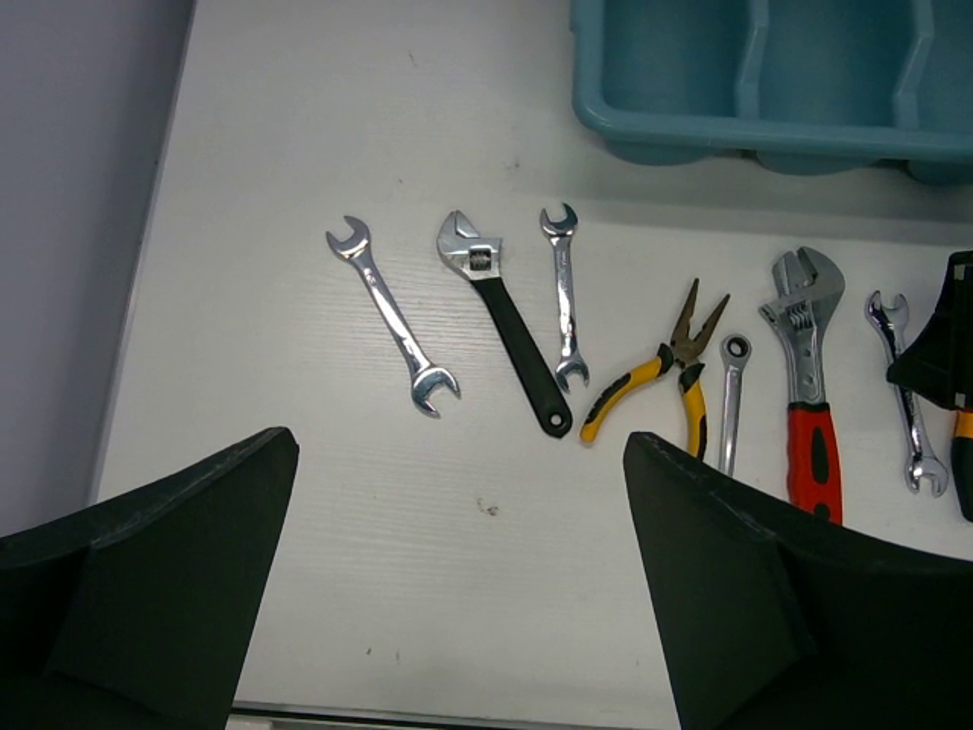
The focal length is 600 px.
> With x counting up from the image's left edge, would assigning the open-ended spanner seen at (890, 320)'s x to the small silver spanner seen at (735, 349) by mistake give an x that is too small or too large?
too large
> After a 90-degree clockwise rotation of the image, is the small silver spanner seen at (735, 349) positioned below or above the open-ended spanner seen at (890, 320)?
above
